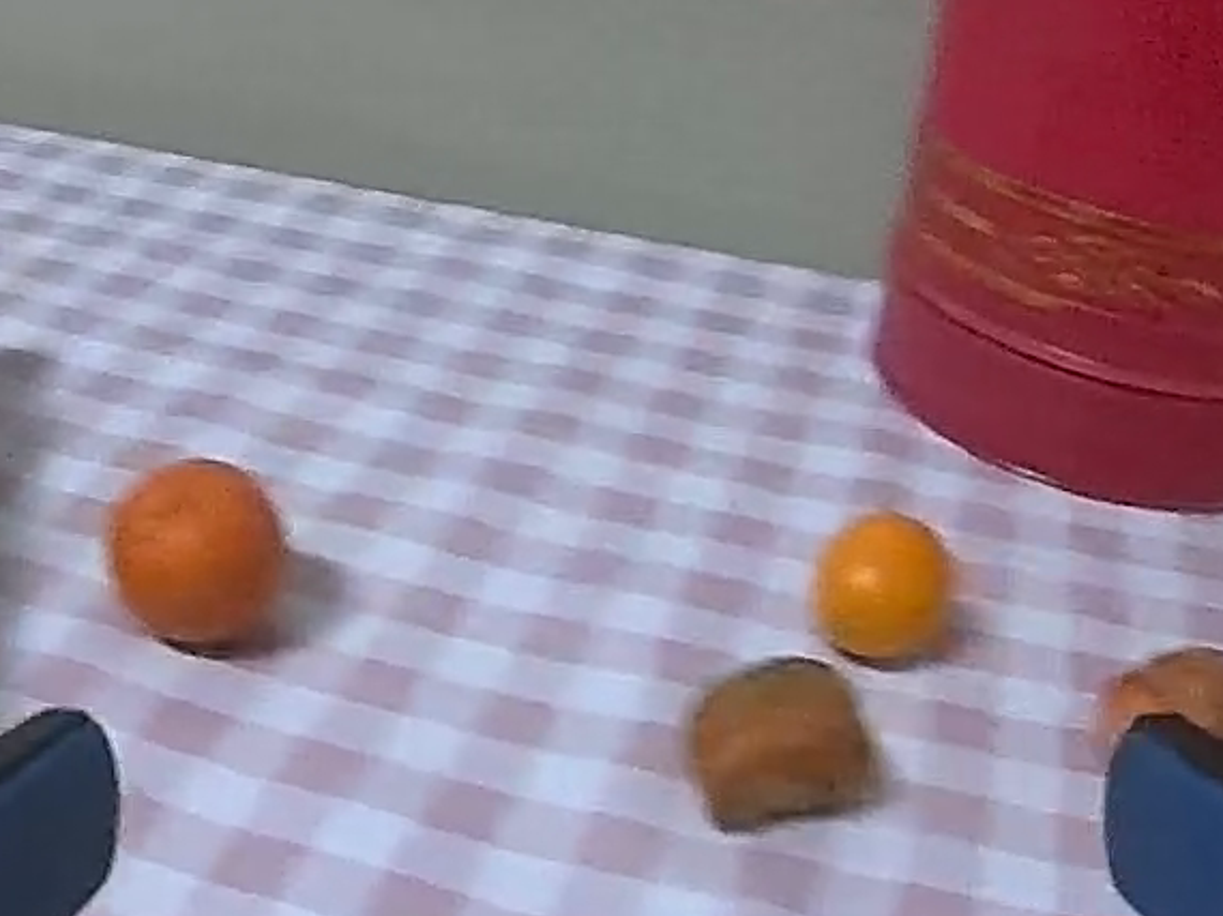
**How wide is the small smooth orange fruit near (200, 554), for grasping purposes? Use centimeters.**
Approximately 3.7 centimeters

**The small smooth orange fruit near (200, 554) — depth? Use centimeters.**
Approximately 31.3 centimeters

